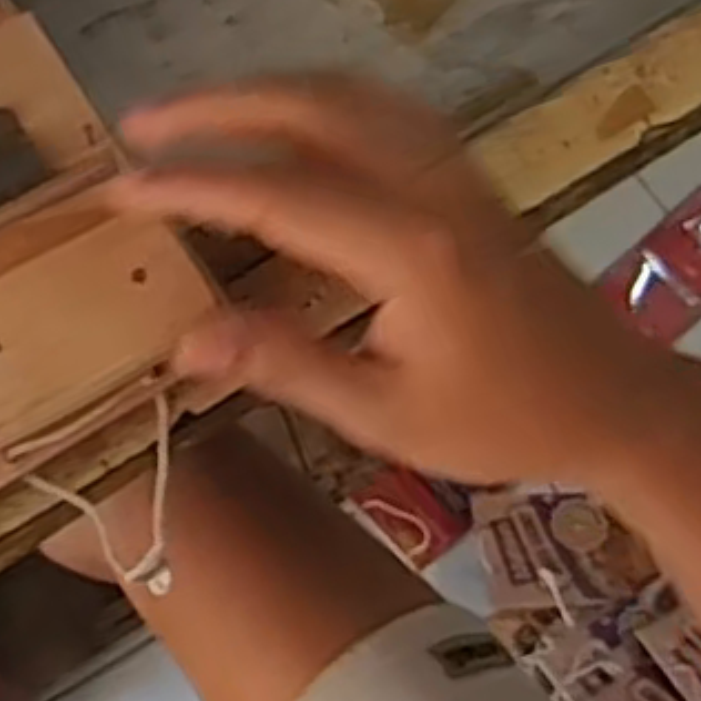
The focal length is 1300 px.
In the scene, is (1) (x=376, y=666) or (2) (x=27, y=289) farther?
(1) (x=376, y=666)

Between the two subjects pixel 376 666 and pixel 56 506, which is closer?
pixel 56 506

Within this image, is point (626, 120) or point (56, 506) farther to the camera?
point (626, 120)

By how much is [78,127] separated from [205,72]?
0.075m

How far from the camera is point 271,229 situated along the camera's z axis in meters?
0.369

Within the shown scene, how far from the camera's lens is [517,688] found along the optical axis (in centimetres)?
61.9

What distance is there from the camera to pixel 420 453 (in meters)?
0.389

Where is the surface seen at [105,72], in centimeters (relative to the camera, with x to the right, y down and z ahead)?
(-8.8, -9.9, 46.2)

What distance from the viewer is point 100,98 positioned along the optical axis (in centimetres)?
45.5

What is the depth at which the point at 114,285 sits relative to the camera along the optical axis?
1.277 feet

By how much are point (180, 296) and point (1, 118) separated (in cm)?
8.4

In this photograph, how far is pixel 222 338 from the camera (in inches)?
14.72

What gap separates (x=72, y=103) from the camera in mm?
409

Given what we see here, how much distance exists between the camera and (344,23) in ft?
1.572

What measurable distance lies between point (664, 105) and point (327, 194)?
0.571 feet

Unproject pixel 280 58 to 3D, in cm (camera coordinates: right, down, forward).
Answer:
(-2.6, -10.4, 47.2)

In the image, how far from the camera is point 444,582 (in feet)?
4.364

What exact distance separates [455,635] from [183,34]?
0.313 m

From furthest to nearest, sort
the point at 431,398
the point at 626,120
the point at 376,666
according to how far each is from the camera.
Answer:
the point at 376,666 > the point at 626,120 > the point at 431,398

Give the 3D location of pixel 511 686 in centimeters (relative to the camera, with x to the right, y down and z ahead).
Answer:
(7.5, 15.8, 61.9)

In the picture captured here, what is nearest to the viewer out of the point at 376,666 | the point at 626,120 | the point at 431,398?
the point at 431,398

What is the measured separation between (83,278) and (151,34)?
0.122 metres

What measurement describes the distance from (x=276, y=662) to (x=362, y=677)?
1.89 inches
